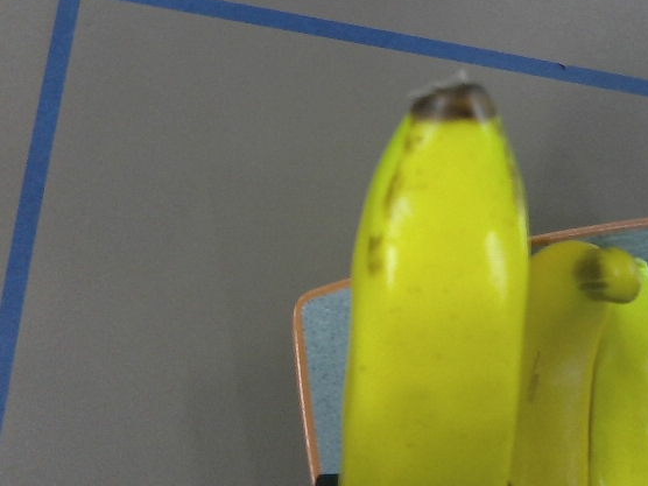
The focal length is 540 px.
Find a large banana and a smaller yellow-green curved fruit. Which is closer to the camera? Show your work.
Large banana: pixel (441, 246), depth ~ 11.4 cm
Smaller yellow-green curved fruit: pixel (633, 364), depth ~ 22.7 cm
Depths: 11.4 < 22.7
Closer: large banana
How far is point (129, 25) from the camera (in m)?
0.28
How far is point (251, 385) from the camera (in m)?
0.27
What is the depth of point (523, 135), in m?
0.31
